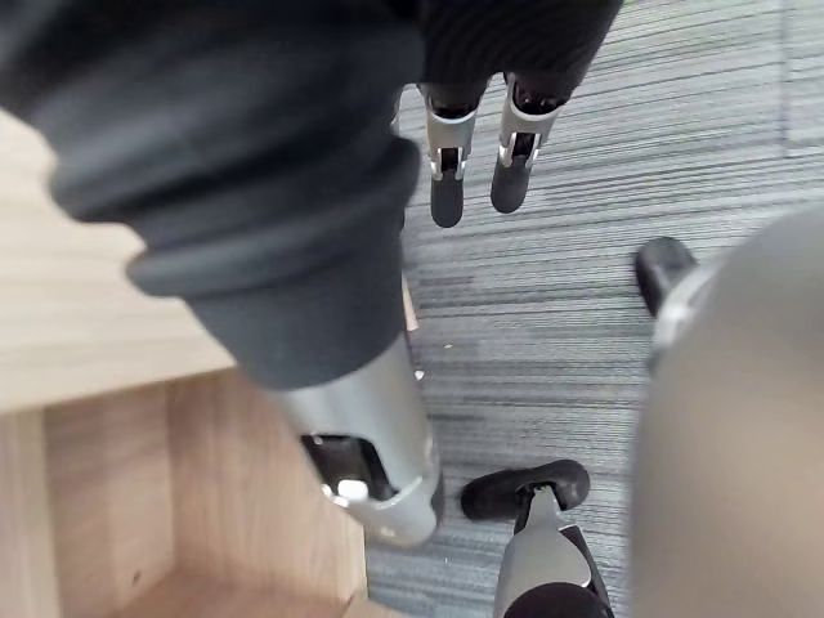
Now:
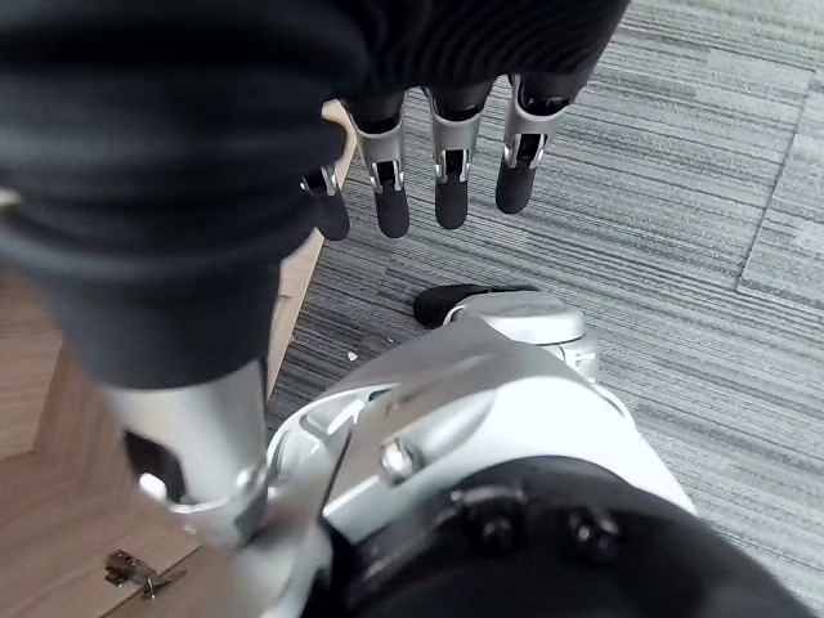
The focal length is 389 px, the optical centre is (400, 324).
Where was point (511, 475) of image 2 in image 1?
moved
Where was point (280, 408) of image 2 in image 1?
hidden
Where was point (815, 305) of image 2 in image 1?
out of view
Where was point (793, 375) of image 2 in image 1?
out of view
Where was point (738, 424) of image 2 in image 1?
out of view
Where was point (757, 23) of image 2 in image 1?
out of view
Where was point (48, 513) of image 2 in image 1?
out of view
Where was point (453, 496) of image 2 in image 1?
moved
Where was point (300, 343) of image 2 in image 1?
hidden
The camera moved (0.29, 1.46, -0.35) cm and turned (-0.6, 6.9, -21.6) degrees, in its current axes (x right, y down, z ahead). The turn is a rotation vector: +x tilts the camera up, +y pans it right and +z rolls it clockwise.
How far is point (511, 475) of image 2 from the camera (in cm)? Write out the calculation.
Same point in image 1: it moved, so can't triangulate
Depth: about 8.1 cm
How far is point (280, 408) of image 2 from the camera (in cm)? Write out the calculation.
Same point in image 1: hidden, so can't triangulate
Depth: about 65.9 cm
